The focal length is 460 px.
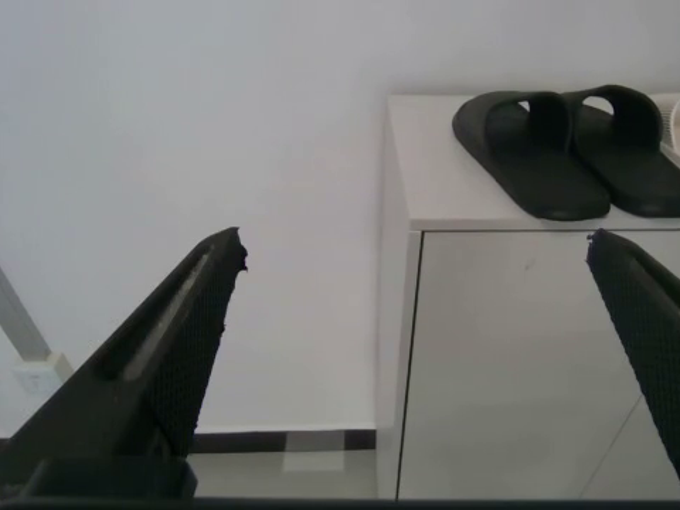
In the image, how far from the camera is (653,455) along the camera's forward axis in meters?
0.441

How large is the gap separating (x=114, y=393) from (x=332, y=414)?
0.745 m

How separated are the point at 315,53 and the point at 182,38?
130 millimetres

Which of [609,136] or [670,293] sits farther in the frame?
[609,136]

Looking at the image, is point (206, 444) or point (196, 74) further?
point (206, 444)

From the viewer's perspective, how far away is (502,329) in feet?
1.078

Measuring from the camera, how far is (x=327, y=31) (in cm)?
46.1

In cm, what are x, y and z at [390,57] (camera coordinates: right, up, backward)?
(5.2, 20.2, -47.2)

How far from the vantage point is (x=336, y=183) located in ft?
1.779

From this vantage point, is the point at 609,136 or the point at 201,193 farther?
the point at 201,193

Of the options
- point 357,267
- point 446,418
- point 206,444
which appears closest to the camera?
point 446,418

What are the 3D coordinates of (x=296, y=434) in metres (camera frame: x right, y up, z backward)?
(-0.073, -0.310, -0.806)

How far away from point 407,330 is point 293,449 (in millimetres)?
600

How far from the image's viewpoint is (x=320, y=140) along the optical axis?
51.8 centimetres

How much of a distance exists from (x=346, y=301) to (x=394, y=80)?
291mm

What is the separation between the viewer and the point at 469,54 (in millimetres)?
468

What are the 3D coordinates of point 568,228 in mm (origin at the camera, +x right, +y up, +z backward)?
(143, 17, -279)

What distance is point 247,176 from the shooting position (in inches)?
21.35

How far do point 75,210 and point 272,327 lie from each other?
0.920 ft

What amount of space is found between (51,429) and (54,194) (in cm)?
57.8

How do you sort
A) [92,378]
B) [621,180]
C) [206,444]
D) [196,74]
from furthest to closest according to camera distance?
[206,444], [196,74], [621,180], [92,378]

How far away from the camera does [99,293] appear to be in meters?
0.636

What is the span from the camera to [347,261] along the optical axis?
597 millimetres
